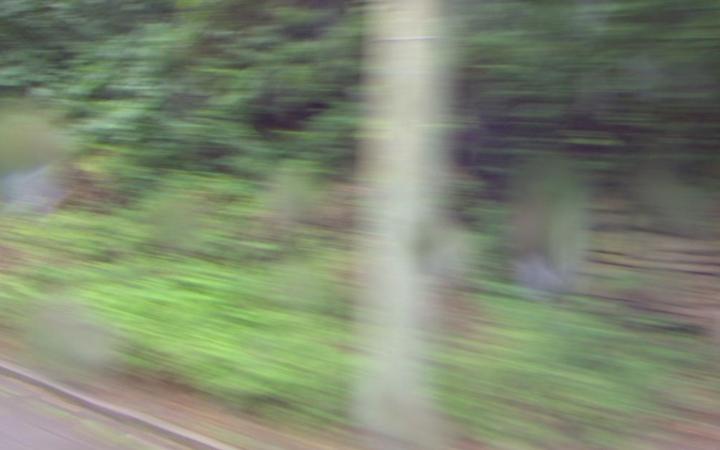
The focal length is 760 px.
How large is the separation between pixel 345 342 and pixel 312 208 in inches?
88.1

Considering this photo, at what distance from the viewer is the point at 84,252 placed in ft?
24.3

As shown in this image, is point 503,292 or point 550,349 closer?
point 550,349

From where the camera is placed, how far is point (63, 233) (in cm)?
798

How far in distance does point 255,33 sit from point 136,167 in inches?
75.6

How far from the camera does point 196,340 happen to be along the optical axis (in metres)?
5.49

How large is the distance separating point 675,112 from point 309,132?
4391 mm

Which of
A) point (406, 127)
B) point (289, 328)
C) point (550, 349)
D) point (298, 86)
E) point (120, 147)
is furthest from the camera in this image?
point (120, 147)

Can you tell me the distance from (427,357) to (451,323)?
0.64 meters

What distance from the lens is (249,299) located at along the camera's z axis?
6.03 m

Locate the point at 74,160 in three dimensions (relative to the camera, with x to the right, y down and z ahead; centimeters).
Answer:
(-312, -69, 901)

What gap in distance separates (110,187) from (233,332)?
3557mm

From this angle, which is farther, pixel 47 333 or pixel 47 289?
pixel 47 289

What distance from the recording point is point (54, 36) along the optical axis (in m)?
10.9

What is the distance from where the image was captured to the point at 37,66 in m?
10.5

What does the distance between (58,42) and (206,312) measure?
21.1ft

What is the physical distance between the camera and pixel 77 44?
1110 cm

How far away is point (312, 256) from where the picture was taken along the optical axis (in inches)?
284

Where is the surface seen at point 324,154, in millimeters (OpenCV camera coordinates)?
(-318, -640, 7371)

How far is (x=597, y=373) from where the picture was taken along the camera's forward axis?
16.8ft

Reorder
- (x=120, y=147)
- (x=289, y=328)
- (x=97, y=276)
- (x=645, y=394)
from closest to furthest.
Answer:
(x=645, y=394) → (x=289, y=328) → (x=97, y=276) → (x=120, y=147)

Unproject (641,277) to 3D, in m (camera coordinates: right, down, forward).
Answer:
(2.35, 0.42, 6.06)

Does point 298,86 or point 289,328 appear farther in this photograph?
point 298,86
